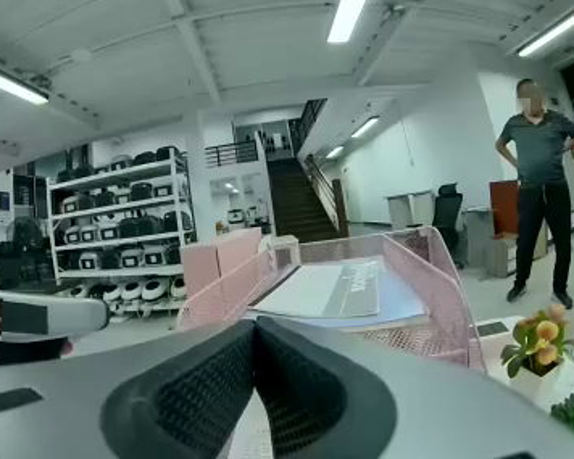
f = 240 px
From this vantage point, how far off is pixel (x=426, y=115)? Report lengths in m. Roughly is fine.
3.30
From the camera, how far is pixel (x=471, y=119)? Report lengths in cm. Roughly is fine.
256
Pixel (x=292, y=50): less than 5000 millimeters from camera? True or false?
True.
